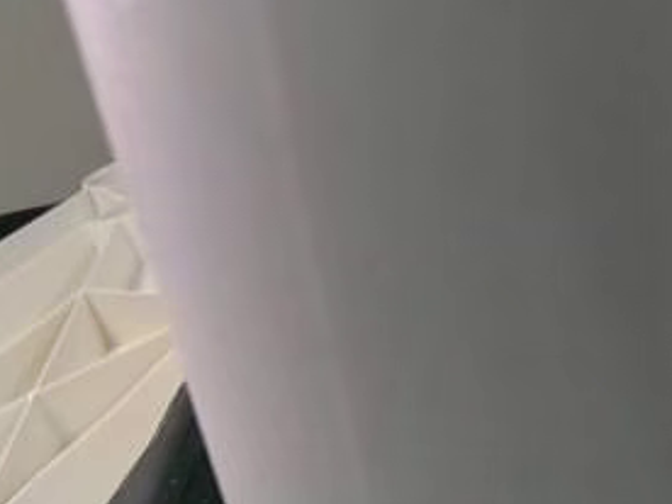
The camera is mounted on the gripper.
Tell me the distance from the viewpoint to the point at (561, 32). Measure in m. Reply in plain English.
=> The point at (561, 32) appears at a camera distance of 0.044m.
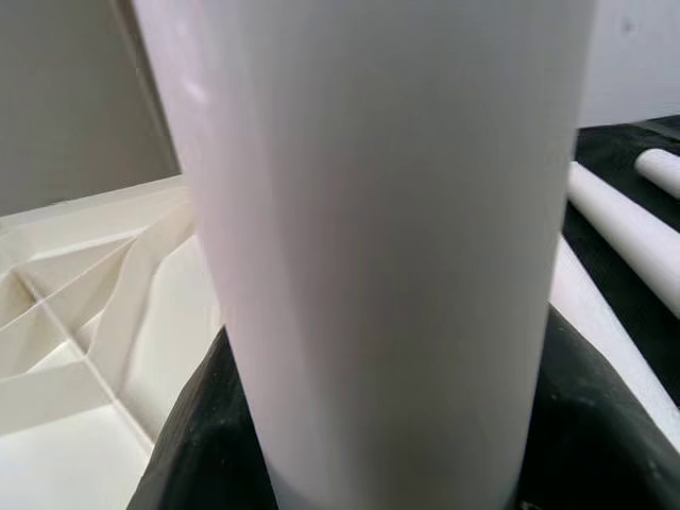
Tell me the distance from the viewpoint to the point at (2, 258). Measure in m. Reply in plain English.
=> The point at (2, 258) appears at a camera distance of 0.272m.
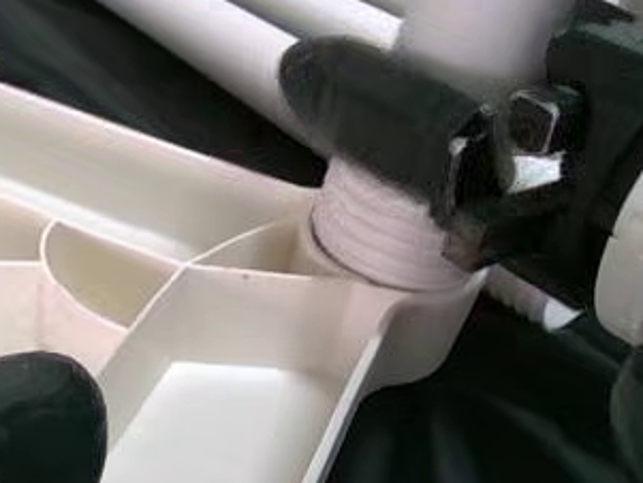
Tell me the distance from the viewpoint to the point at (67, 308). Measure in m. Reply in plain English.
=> The point at (67, 308) appears at a camera distance of 0.211m.
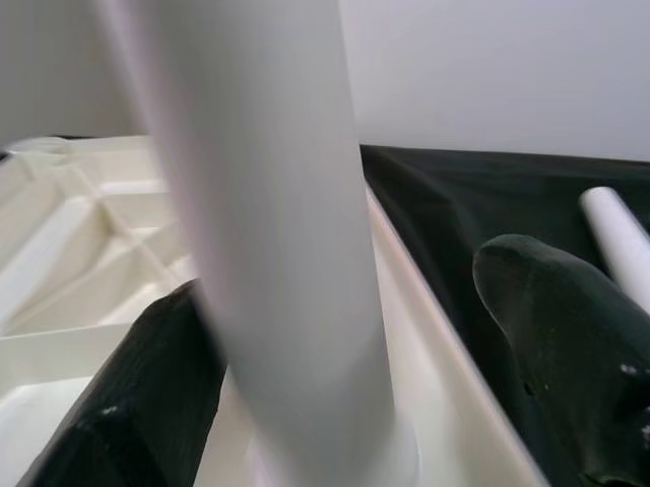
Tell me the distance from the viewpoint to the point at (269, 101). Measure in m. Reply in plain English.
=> The point at (269, 101) appears at a camera distance of 0.057m.
